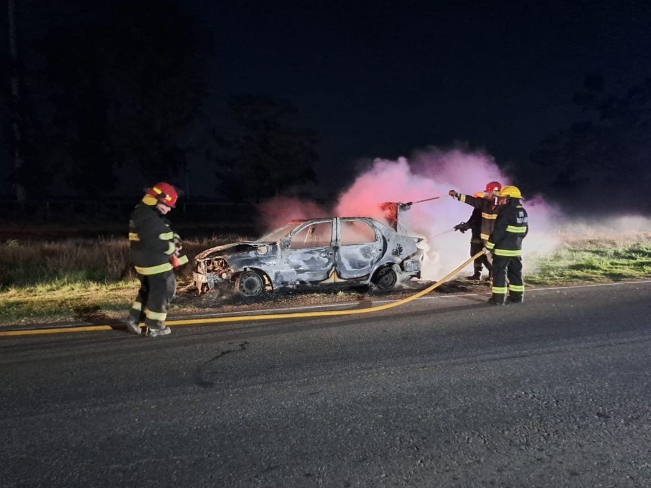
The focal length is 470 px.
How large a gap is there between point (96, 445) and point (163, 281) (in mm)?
2578

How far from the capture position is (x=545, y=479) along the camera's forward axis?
2718mm

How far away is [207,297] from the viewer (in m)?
8.28

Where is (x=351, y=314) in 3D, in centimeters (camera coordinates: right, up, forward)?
(37, -101, 683)

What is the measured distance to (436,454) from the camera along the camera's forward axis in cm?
300

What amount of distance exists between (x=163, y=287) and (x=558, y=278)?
27.4 ft

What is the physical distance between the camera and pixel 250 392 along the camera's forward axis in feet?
13.2

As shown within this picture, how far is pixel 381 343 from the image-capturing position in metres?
5.36

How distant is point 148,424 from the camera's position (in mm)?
3459

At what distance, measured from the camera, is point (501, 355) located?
4879 millimetres

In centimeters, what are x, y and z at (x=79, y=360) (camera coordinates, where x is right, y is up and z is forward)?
(-249, -119, 485)

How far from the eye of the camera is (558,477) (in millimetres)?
2732

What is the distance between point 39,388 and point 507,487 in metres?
3.81

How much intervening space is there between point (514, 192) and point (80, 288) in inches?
323

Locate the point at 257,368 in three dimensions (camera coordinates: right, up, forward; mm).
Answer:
(-653, -1201, 4578)

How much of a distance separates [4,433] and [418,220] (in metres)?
10.5

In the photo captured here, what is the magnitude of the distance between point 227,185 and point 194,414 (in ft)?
131

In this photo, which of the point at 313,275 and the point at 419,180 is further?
the point at 419,180

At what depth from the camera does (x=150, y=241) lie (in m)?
5.49

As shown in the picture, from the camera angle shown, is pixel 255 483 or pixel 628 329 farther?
pixel 628 329

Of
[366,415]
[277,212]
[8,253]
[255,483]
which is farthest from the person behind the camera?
[277,212]

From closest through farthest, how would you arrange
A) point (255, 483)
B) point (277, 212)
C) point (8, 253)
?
point (255, 483), point (8, 253), point (277, 212)

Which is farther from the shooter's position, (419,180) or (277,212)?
(277,212)
